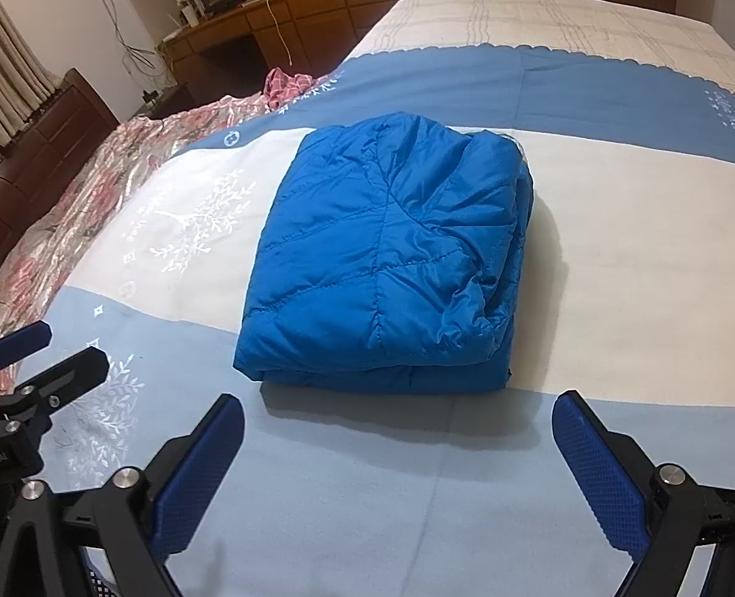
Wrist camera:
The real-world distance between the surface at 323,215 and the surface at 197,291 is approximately twenty-one centimetres.
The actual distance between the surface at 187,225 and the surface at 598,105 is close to sixty-one centimetres.
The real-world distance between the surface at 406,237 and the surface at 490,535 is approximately twenty-one centimetres.
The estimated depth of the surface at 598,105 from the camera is forty-two centimetres.
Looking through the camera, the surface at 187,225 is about fifty-one centimetres away.
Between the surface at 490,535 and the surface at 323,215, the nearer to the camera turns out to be the surface at 490,535.
